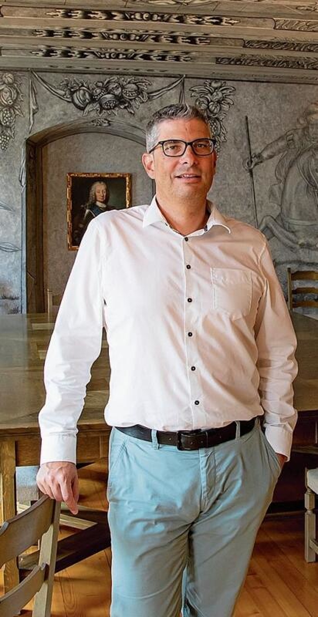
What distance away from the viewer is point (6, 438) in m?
2.39

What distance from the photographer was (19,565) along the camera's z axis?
9.11ft

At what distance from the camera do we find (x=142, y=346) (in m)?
1.72

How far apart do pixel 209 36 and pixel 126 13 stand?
3.30ft

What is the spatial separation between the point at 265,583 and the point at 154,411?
164cm

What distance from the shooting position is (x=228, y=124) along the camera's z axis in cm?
804

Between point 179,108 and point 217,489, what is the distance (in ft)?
3.07

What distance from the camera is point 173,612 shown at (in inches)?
71.0

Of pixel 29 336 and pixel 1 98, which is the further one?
pixel 1 98

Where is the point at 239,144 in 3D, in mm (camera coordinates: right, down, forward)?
(924, -1879, 8094)

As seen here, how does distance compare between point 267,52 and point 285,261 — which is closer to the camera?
point 267,52

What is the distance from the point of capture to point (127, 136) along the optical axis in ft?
26.9

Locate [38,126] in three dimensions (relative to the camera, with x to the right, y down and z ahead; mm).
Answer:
(-1297, -1962, 7617)

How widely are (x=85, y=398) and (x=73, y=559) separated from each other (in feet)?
2.28

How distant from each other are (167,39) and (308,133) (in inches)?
97.2

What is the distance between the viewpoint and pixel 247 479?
175 cm

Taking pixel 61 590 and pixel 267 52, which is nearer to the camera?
pixel 61 590

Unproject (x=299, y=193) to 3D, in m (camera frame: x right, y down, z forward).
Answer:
(1.67, -1.36, 8.39)

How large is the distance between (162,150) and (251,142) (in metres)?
6.64

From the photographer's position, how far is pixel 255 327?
1.95 m

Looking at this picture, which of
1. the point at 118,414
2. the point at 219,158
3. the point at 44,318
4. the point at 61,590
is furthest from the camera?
the point at 219,158

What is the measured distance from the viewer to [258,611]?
2.75m

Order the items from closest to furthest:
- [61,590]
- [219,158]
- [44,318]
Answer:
[61,590]
[44,318]
[219,158]
